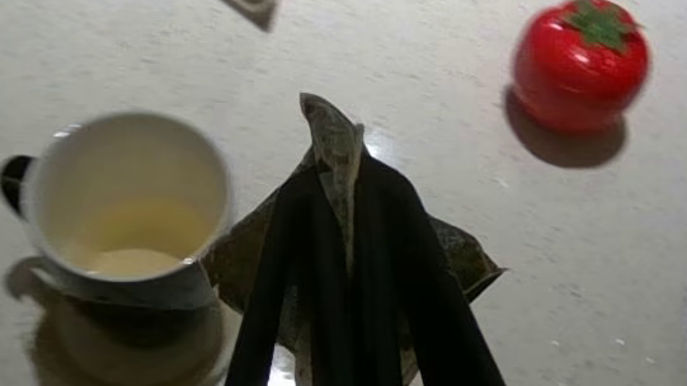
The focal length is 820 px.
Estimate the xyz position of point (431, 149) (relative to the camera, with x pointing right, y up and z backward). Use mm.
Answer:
(50, 26, -492)

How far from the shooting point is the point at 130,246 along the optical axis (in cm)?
38.2

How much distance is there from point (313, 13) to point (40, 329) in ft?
0.895

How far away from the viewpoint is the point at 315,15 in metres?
0.548

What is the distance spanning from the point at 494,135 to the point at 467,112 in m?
0.023

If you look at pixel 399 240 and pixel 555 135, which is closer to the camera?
pixel 399 240

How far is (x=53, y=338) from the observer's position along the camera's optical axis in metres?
0.404

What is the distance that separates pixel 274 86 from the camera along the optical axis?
1.672 ft

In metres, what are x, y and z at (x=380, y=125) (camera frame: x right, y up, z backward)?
(0.020, 0.041, -0.499)

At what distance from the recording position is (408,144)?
493 millimetres

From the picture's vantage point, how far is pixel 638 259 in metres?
0.461

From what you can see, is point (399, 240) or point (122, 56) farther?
point (122, 56)

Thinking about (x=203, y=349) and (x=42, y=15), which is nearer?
(x=203, y=349)

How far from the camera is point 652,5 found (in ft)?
1.908

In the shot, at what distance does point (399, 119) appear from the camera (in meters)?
0.503

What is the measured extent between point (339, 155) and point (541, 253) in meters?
0.360

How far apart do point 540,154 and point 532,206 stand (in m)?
0.038

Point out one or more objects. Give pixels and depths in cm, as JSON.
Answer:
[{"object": "grey-green tea bag", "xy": [339, 140], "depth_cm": 12.1}]
